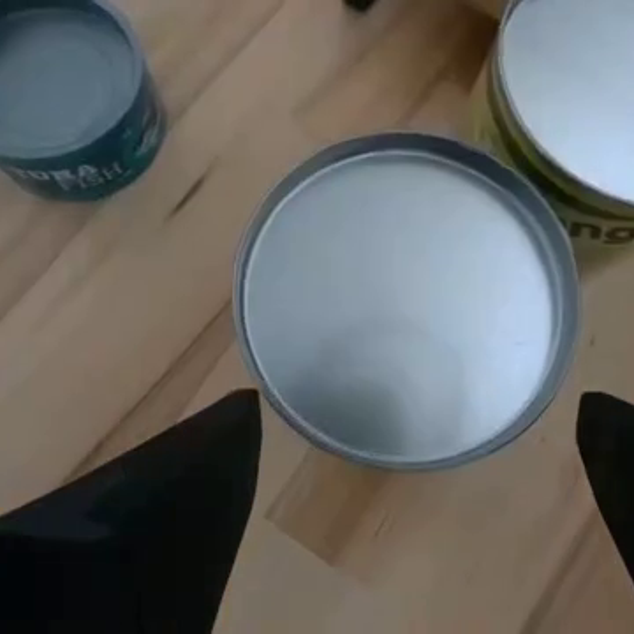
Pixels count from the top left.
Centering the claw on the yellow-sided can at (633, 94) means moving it 0.062 metres right and 0.061 metres up.
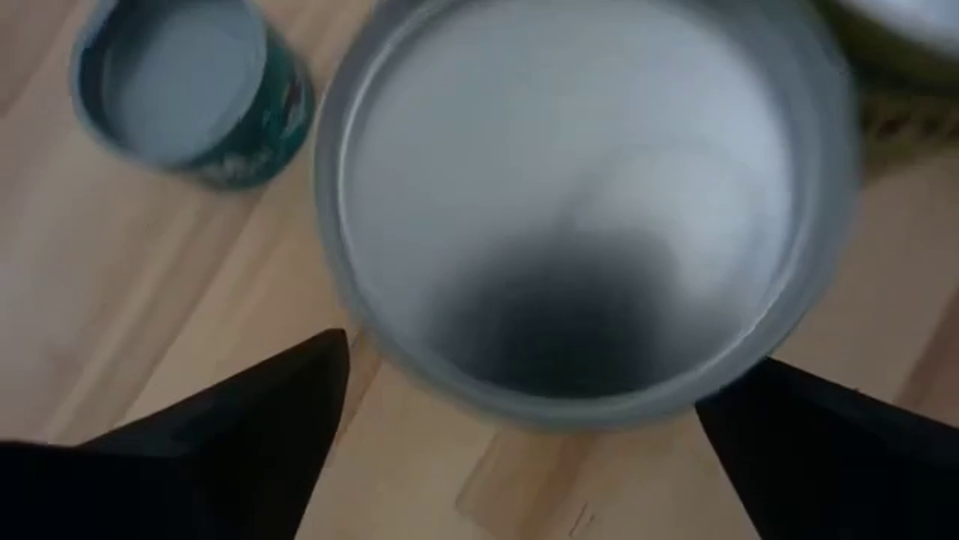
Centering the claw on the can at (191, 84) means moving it 0.102 metres left and 0.060 metres up.
